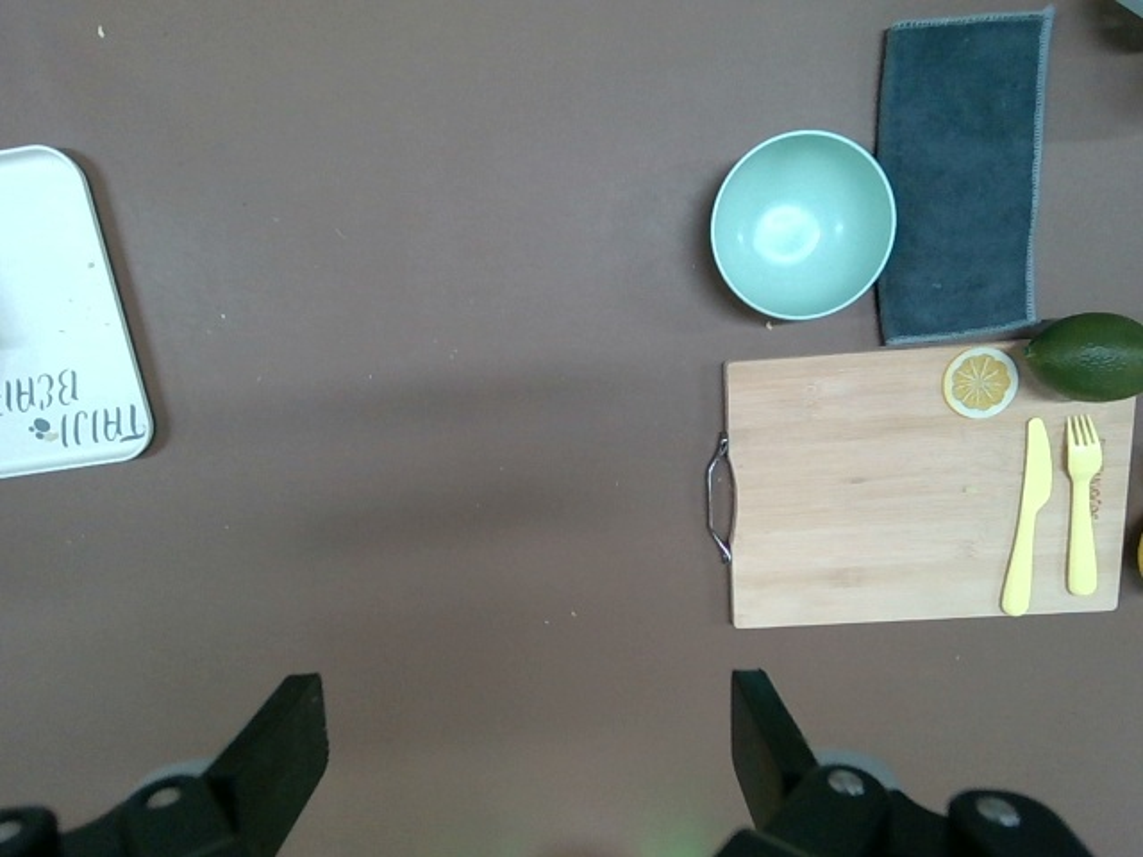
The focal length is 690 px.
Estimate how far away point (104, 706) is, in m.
0.67
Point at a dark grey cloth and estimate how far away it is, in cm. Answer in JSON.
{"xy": [961, 79], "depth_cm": 52.1}
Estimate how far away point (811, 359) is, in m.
0.56
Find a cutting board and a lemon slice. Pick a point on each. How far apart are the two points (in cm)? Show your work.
Cutting board: pixel (879, 499), depth: about 58.2 cm
Lemon slice: pixel (983, 379), depth: about 55.4 cm
Offset in the image plane: about 12.3 cm
Depth offset = 58.2 - 55.4 = 2.8 cm
Distance = sqrt(offset in the image plane^2 + depth offset^2) = sqrt(12.3^2 + 2.8^2) = 12.6 cm
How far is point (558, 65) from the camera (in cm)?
53.4
